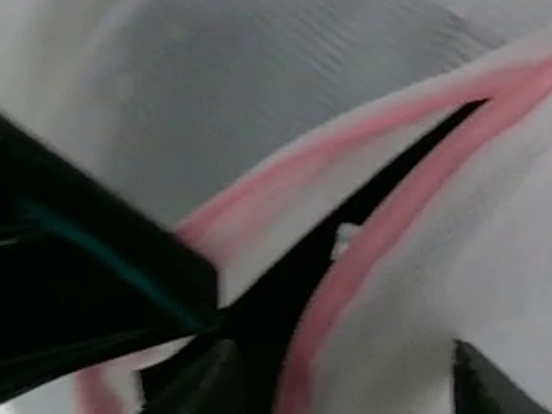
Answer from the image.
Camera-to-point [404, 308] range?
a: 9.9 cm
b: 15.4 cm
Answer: b
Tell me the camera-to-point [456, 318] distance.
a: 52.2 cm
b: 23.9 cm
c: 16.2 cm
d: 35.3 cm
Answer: c
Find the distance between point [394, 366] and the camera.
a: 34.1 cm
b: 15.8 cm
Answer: b
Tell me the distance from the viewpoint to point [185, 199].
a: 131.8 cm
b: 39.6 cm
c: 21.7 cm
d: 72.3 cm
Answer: c
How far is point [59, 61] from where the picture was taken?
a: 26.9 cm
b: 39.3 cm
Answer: a
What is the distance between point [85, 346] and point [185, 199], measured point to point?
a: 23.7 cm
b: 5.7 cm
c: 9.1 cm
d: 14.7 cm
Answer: c
